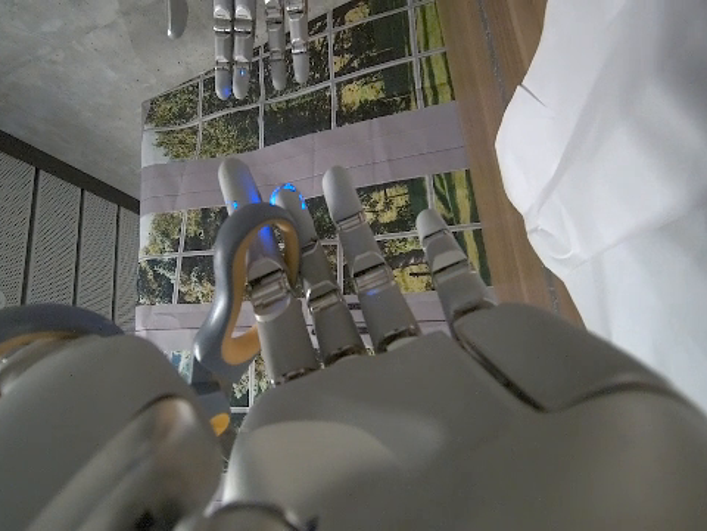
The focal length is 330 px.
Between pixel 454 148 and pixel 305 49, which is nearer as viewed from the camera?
pixel 305 49

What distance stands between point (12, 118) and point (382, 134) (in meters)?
1.342

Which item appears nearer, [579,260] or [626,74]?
[626,74]

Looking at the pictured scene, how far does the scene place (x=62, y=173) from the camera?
4.166 ft

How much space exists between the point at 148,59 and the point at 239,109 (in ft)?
1.216

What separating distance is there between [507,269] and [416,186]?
26.7 centimetres

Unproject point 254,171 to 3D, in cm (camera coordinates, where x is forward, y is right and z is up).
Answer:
(83.8, -26.7, 22.7)

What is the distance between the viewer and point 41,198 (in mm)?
1176

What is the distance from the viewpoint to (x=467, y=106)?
2.205 feet

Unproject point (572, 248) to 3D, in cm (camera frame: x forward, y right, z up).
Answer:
(30.5, 17.8, 1.3)

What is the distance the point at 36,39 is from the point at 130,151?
526 mm

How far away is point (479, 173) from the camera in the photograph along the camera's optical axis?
2.145 feet

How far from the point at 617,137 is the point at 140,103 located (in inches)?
53.15

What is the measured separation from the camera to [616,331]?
248 millimetres

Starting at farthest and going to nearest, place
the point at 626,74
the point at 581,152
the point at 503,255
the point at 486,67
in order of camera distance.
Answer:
the point at 503,255, the point at 486,67, the point at 581,152, the point at 626,74

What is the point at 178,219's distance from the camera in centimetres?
79.6

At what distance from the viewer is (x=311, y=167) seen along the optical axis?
0.808m

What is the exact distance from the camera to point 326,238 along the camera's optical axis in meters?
0.754

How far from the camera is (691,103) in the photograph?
182 millimetres

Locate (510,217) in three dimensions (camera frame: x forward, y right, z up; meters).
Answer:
(0.518, 0.221, 0.063)

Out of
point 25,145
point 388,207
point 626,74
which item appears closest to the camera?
point 626,74

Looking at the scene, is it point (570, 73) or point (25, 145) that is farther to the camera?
point (25, 145)

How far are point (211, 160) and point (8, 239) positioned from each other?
92.4 cm
